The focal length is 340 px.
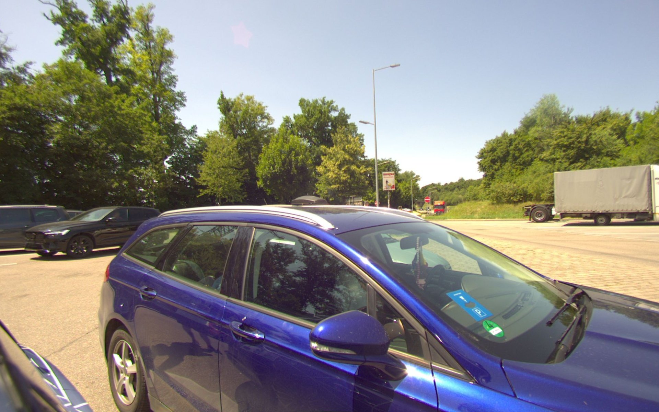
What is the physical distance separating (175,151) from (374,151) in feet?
83.0

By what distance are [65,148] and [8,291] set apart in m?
24.2

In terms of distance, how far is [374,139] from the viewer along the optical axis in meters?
27.2

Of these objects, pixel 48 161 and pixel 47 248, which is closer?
pixel 47 248

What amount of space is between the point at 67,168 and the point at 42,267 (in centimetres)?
1924

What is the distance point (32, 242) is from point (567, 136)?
4448 centimetres

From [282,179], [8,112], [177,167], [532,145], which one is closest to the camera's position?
[8,112]

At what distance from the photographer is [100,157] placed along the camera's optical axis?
27389 mm

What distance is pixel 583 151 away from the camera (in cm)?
3483

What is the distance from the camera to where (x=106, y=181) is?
24.6m

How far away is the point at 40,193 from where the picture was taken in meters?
23.7

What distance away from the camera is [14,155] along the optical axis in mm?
21292

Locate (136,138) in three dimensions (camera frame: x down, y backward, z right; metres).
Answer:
(-5.42, -29.02, -15.96)

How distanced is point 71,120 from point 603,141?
48.5m

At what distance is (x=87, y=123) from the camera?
2689 cm

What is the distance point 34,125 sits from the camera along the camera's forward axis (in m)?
22.1

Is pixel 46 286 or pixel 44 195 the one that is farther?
pixel 44 195

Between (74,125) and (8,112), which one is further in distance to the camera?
(74,125)

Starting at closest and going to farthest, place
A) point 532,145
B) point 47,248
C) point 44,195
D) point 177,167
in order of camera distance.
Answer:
point 47,248
point 44,195
point 177,167
point 532,145

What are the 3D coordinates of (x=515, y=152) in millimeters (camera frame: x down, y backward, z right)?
(-6689, -44896, 25008)

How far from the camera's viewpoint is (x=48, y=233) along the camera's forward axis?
10684 millimetres

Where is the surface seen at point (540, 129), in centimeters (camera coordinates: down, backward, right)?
(-924, -4356, 2752)

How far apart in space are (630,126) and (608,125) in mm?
2454
